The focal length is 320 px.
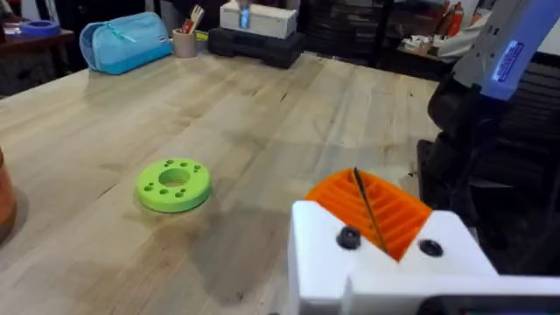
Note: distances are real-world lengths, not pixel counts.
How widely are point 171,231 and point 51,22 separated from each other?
1344mm

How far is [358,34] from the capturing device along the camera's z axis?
1611mm

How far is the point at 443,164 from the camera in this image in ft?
1.503

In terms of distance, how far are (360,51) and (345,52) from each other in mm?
80

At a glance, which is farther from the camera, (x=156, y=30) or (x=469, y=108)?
(x=156, y=30)

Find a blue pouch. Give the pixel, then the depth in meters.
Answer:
[127,39], 0.695 meters

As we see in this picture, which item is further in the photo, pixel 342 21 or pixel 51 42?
pixel 342 21

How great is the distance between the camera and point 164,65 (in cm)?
76.6

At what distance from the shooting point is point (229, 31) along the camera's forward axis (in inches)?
34.12

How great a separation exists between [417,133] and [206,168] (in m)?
0.420

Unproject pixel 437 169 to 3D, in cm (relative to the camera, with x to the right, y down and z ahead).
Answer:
(23.5, 1.3, 46.6)

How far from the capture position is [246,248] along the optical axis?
13.76 inches

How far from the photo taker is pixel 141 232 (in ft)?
1.157

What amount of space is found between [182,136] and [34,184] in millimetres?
204

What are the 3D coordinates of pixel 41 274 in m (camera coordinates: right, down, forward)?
(-0.222, 0.107, 0.299)

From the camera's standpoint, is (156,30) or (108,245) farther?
(156,30)

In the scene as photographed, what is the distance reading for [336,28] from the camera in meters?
1.622

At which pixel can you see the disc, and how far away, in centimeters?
(173,185), 41.2 centimeters

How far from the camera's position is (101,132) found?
0.502 meters
